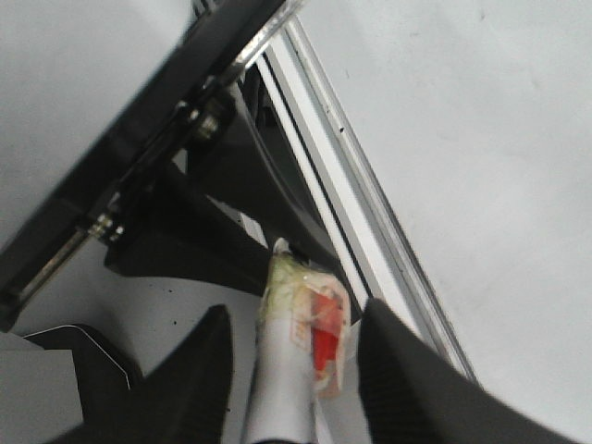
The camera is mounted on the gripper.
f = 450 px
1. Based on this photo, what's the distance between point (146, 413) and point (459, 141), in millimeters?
approx. 194 mm
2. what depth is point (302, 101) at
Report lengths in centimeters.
approx. 39.4 cm
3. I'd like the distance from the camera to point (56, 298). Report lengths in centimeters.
approx. 104.4 cm
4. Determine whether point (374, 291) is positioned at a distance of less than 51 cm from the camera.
yes
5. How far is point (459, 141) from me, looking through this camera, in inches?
approx. 8.7 in
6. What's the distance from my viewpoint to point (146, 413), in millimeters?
approx. 67 mm
